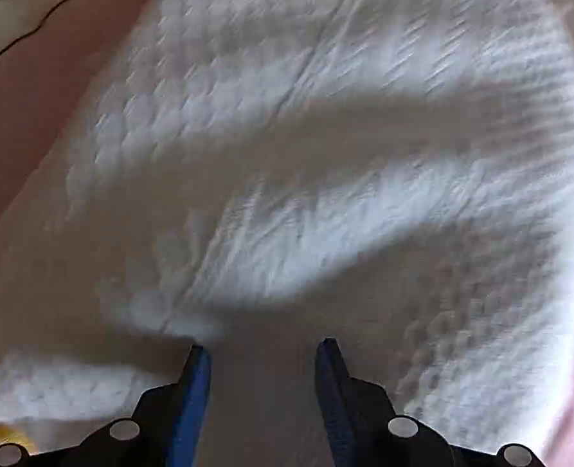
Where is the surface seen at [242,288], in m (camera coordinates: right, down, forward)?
(-0.013, 0.016, 0.114)

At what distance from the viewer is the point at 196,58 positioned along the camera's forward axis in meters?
0.11

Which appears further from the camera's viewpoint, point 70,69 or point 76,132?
point 70,69

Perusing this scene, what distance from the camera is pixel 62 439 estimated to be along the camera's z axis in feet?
0.35

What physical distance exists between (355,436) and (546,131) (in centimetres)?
14.2

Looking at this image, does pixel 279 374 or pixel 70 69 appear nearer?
pixel 279 374

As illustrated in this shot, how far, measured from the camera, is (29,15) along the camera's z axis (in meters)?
0.18

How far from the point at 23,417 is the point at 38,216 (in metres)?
0.07

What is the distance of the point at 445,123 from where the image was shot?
0.13 metres

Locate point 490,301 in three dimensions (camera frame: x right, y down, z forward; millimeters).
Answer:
(67, 21, 116)

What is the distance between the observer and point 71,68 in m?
0.18

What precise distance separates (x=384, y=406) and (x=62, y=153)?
117 mm

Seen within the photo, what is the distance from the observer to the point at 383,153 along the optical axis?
0.12 meters

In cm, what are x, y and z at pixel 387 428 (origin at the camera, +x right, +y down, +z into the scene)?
(2.2, 4.1, 7.5)

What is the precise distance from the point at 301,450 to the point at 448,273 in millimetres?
71

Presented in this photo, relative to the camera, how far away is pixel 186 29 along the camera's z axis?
0.12 metres

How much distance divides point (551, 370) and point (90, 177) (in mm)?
181

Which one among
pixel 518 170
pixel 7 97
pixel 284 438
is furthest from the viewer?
pixel 7 97

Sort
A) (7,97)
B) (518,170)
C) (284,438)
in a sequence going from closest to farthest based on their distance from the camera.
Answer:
(284,438) → (518,170) → (7,97)

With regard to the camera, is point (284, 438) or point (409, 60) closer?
point (284, 438)

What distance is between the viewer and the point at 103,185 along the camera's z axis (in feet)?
0.36

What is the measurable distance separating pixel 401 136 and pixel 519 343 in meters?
0.08

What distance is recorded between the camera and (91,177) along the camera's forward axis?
0.11m
